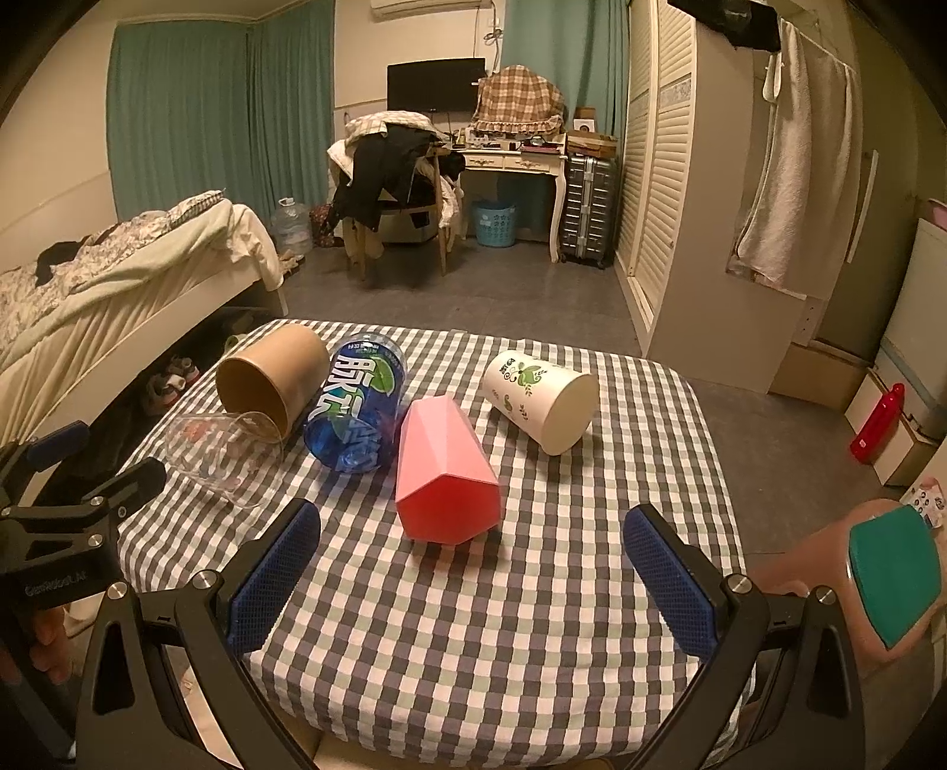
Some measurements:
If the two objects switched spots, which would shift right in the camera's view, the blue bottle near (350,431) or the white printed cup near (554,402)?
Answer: The blue bottle
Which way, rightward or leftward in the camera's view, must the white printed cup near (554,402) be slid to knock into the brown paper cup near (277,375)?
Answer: Leftward
